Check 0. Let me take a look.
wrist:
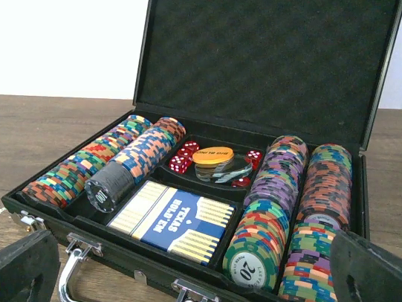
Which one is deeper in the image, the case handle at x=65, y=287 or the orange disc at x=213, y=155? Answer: the orange disc
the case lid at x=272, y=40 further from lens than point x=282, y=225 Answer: yes
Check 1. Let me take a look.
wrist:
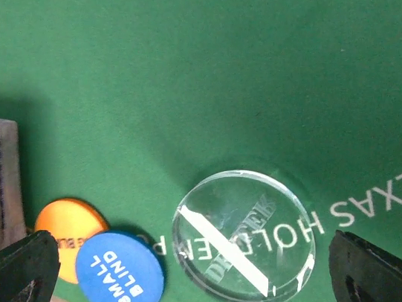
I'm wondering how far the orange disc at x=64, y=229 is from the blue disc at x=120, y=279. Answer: 41 mm
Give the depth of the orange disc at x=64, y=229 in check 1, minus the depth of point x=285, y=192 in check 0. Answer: -90 mm
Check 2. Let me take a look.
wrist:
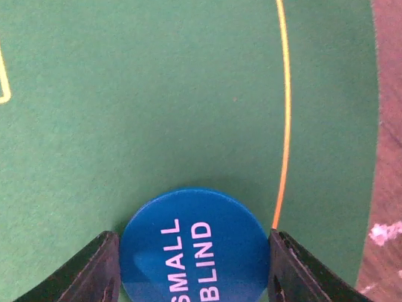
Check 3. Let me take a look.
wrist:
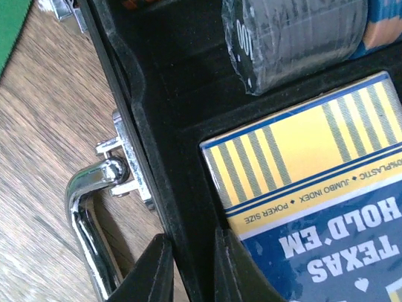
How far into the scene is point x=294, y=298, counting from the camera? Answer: 96 mm
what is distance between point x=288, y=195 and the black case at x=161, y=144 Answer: 43 mm
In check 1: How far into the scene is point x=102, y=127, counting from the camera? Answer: 141 mm
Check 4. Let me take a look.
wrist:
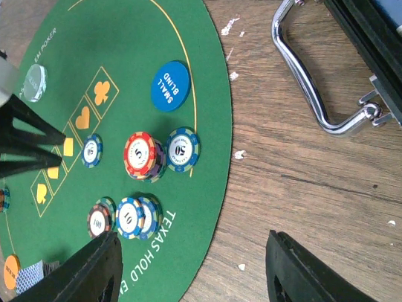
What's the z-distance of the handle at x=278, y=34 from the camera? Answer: 212 mm
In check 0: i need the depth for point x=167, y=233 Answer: 232 mm
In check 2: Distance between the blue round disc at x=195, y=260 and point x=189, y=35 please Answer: 74 mm
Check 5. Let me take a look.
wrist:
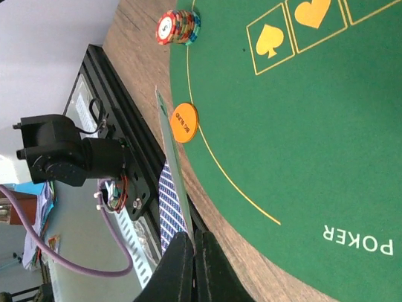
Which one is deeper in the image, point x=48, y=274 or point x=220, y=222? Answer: point x=48, y=274
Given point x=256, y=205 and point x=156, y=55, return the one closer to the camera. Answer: point x=256, y=205
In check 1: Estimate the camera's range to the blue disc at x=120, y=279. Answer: 148 mm
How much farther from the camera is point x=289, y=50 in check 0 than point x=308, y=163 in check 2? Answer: 231 mm
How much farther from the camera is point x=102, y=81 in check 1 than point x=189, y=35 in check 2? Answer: 38 mm
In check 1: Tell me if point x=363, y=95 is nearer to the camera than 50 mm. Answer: no
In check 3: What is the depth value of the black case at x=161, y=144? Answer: 83 mm
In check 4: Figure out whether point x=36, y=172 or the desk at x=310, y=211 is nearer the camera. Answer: the desk at x=310, y=211
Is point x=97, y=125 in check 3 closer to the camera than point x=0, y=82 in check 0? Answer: yes
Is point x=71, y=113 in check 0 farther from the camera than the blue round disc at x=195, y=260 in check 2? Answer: yes
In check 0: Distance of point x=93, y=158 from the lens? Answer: 293 mm
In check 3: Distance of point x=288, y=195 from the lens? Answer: 92 mm
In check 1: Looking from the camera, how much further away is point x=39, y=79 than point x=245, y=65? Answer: 29 mm
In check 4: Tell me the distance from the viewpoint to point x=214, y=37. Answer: 257 mm
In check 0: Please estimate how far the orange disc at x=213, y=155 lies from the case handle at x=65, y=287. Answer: 192 mm
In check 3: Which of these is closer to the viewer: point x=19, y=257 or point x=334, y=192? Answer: point x=334, y=192
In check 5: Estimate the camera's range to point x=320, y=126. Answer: 239 mm
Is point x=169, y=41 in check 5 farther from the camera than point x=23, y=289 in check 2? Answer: yes
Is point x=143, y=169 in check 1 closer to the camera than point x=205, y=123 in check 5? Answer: yes
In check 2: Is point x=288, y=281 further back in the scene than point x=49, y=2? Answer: no
